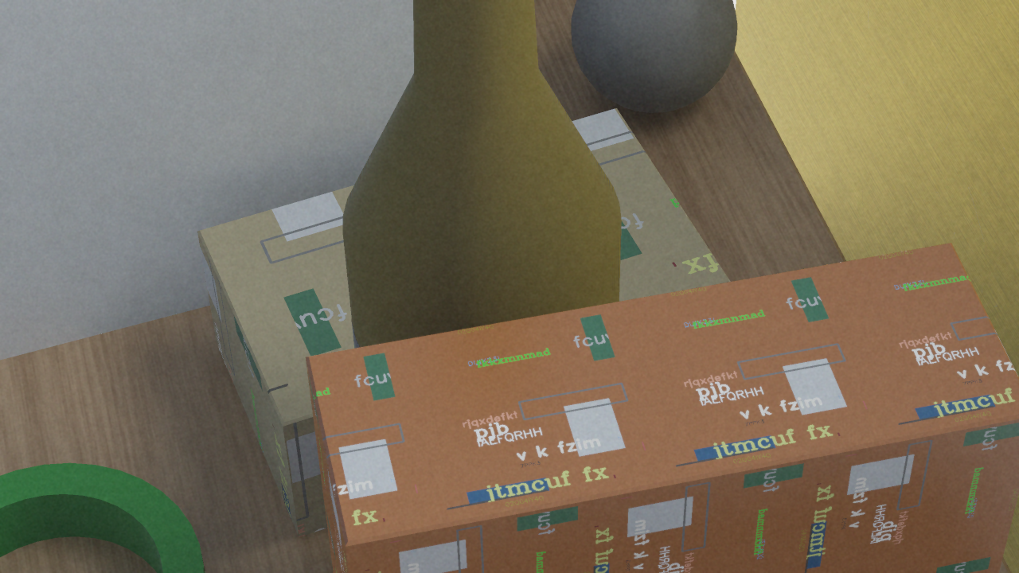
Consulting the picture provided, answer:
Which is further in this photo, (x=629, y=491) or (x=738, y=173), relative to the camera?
(x=738, y=173)

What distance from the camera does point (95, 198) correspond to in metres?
0.776

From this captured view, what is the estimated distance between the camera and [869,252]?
1.442m

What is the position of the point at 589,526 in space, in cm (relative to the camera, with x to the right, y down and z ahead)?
(1.9, 5.6, 51.4)

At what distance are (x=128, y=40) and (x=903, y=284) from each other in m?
0.300

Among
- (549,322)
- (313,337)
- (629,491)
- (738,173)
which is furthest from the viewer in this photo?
(738,173)

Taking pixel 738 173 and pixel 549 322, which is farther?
pixel 738 173

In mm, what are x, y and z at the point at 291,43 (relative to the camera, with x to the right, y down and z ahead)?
(-75, -83, 757)

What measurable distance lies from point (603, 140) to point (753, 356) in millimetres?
277

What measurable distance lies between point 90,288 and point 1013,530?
26.85 inches

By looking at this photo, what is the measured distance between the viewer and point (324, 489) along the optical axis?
0.564 meters

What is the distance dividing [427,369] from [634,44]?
0.348m

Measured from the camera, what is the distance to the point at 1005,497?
0.544m

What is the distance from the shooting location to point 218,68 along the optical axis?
2.472 ft

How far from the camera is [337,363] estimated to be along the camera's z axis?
0.536 meters

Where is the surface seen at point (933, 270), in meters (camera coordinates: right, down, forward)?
(0.106, -0.004, 0.553)

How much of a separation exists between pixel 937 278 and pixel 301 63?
288 mm

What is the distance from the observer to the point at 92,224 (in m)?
0.785

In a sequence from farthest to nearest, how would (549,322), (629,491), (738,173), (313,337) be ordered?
1. (738,173)
2. (313,337)
3. (549,322)
4. (629,491)

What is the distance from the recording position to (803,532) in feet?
1.757

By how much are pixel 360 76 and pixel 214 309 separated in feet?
0.328

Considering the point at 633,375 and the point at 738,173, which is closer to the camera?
the point at 633,375

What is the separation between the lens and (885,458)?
0.521 metres
